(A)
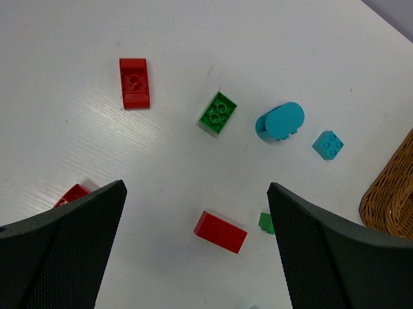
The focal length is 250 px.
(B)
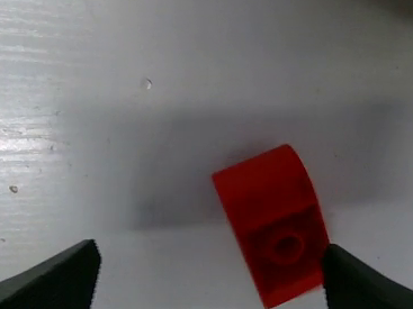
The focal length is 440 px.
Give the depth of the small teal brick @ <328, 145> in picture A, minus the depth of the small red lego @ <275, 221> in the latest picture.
21.3 centimetres
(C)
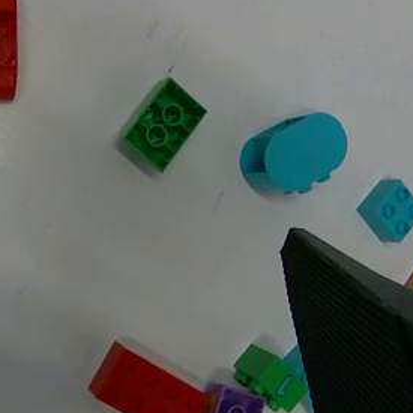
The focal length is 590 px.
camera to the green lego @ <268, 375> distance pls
approximately 34.7 centimetres
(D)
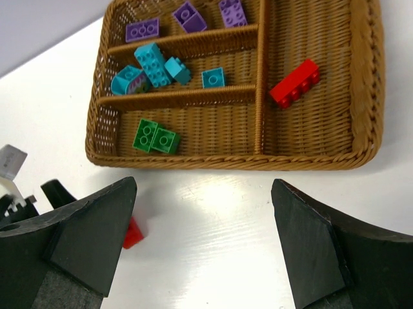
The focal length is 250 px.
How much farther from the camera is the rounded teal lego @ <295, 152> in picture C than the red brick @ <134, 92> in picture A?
5.2 centimetres
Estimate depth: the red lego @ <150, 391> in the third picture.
approximately 33.3 centimetres
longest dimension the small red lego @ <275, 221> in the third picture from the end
approximately 5.5 centimetres
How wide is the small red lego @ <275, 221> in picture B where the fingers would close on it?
approximately 3.2 centimetres
